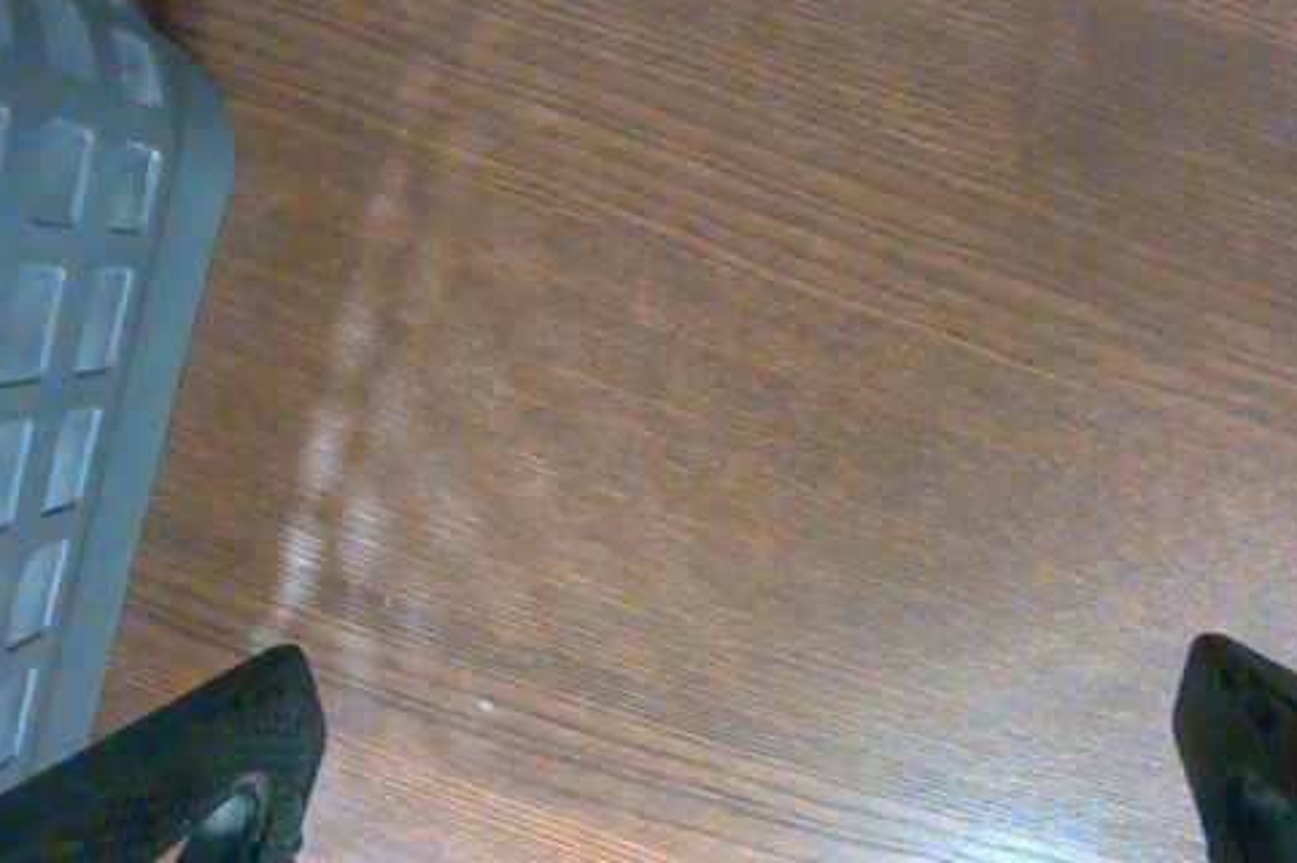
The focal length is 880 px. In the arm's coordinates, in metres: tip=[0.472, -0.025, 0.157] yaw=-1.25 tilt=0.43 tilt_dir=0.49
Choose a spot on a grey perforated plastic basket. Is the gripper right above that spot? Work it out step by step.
Grey perforated plastic basket: at (60, 133)
Spot straight below the gripper: (792, 474)
Gap right in the picture ≈ -0.153 m
Gap up in the picture ≈ 0.081 m
Picture right, in the arm's axes = (cos(yaw), sin(yaw)) = (cos(-1.25), sin(-1.25)) = (0.315, -0.949)
Picture up, in the arm's axes = (-sin(yaw), cos(yaw)) = (0.949, 0.315)
Move = gap right × picture right + gap up × picture up = -0.153 × (0.315, -0.949) + 0.081 × (0.949, 0.315) = (0.029, 0.171) m
Target = tip + move = (0.472, -0.025) + (0.029, 0.171) = (0.501, 0.146) m
Length of the move = √(0.029² + 0.171²) = 0.173 m
Lined up (within 0.02 m)? 0.173 ≥ 0.02, so no
